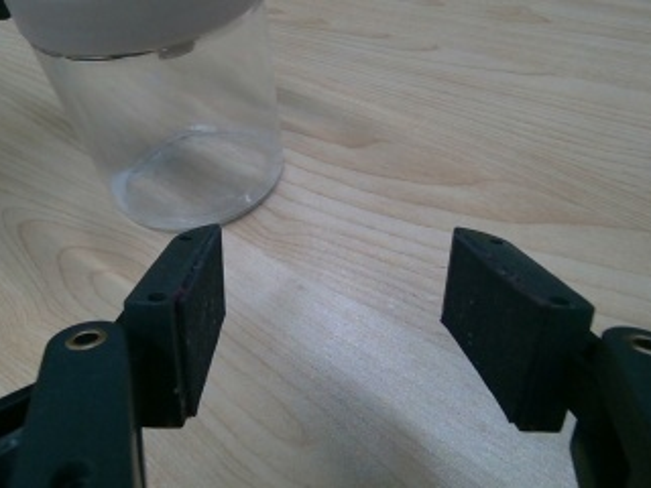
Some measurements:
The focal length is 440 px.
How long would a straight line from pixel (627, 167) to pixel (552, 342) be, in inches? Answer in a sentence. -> In the real scene, pixel (627, 167) and pixel (552, 342) are separated by 6.3 in, point to point.
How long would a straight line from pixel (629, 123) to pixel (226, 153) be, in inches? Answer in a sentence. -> In the real scene, pixel (629, 123) and pixel (226, 153) are separated by 7.4 in, point to point.
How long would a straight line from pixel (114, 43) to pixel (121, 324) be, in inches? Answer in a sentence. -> In the real scene, pixel (114, 43) and pixel (121, 324) are separated by 3.3 in, point to point.
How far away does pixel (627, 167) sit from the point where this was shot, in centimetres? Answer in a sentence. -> Pixel (627, 167) lies at roughly 19.3 cm from the camera.
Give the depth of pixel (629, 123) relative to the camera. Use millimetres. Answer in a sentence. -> The distance from the camera to pixel (629, 123) is 213 mm.
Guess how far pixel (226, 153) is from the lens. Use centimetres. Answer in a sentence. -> The camera sees pixel (226, 153) at a depth of 15.5 cm.
